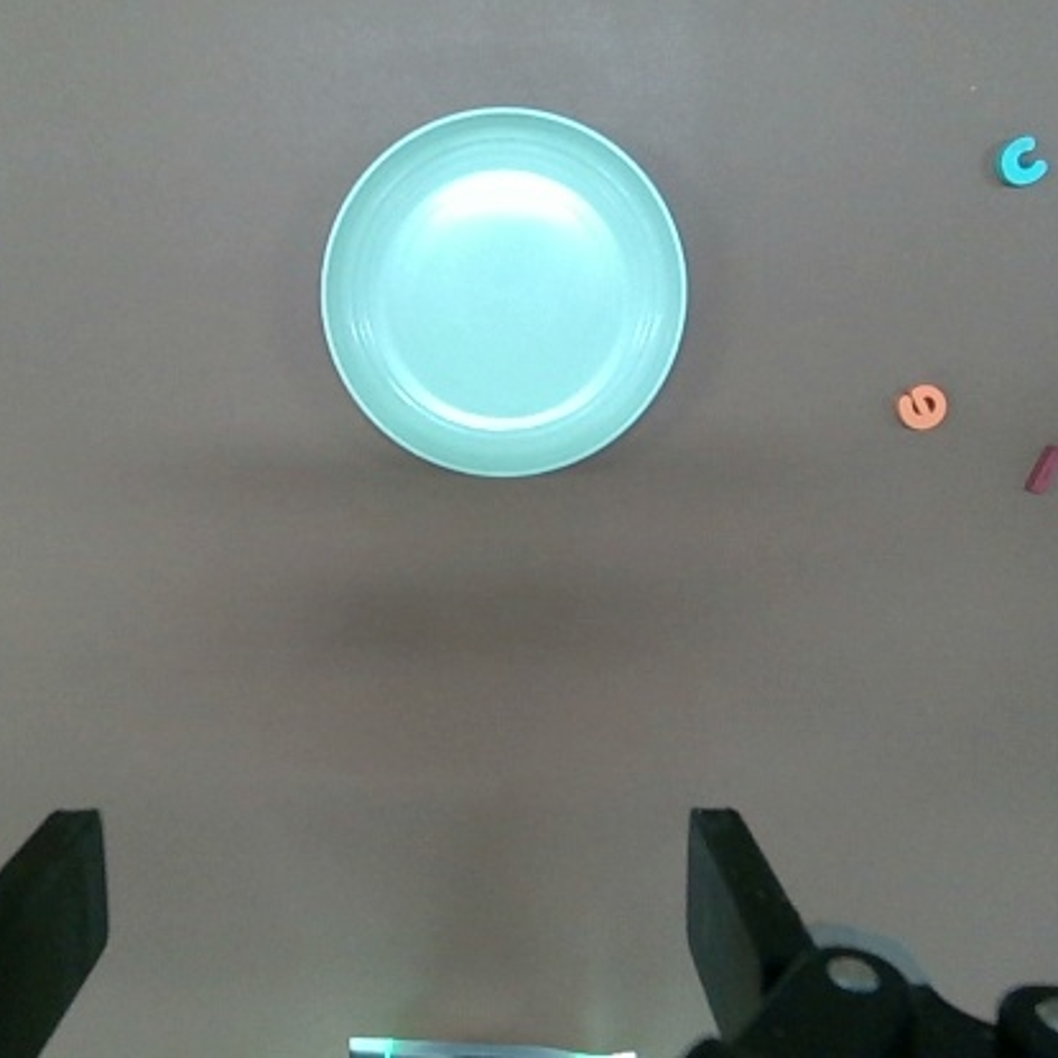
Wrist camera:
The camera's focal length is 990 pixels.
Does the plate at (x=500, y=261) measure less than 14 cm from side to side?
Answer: no
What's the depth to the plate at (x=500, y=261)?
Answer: roughly 550 mm
